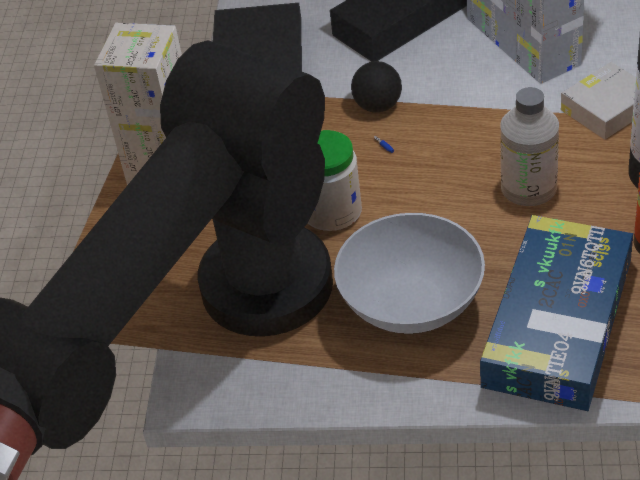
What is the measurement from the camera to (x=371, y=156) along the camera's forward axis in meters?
1.632

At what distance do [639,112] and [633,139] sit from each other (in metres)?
0.047

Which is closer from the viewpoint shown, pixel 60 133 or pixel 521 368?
pixel 521 368

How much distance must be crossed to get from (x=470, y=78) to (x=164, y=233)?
567 millimetres

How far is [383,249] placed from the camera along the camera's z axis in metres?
1.493

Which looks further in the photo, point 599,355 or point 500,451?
point 500,451

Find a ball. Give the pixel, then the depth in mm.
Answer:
[376,86], 1639 mm

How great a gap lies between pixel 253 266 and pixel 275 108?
0.696 feet

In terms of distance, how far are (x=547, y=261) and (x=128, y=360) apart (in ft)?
3.795

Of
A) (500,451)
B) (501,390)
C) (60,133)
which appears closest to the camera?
(501,390)

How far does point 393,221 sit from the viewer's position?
4.875 ft

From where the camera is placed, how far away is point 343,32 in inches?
69.66

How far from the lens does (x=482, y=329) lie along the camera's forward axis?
1.434m

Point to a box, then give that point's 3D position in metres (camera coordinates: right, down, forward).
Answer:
(602, 100), at (0.329, -0.163, 1.616)

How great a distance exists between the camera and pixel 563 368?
133.5cm

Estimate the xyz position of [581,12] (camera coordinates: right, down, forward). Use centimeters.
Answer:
(31.1, -27.0, 164.7)

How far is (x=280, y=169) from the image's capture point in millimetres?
1315

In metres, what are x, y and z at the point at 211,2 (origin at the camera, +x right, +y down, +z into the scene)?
(-0.244, -0.535, 3.121)

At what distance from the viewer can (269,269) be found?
1.424 meters
